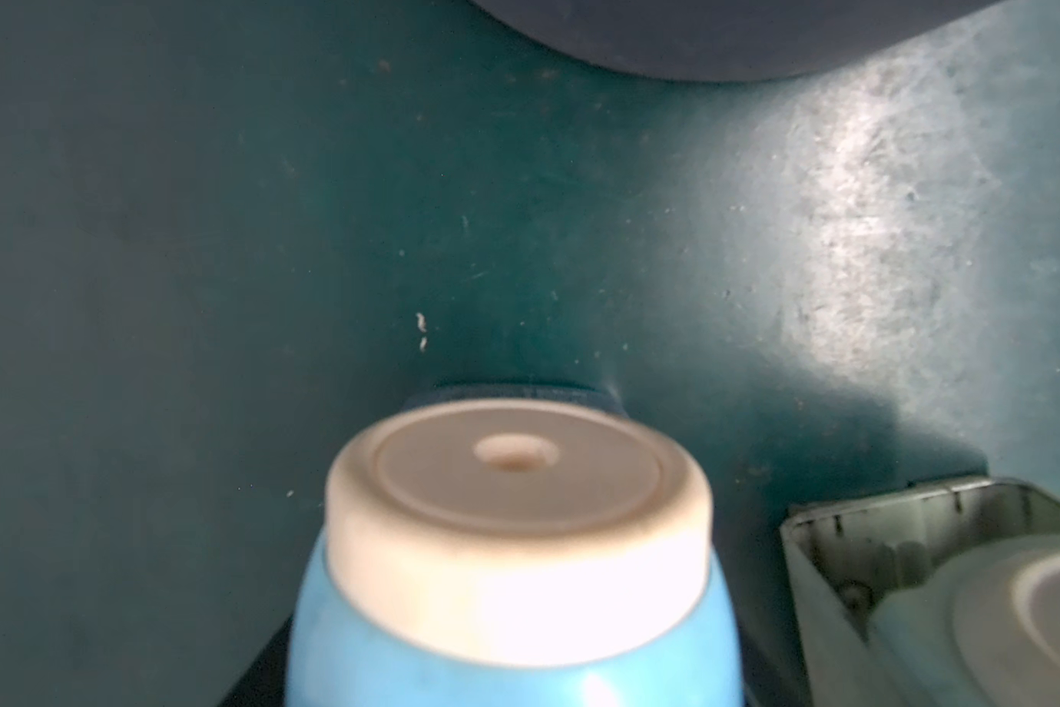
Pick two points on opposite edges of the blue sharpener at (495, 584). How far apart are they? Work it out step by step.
Real size ≈ 5.5 cm
Edges: (303, 584), (723, 584)
Size in the image = 723 - 303 = 420 px
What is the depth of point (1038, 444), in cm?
12.3
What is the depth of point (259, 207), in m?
0.127
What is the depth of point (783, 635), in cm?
13.3
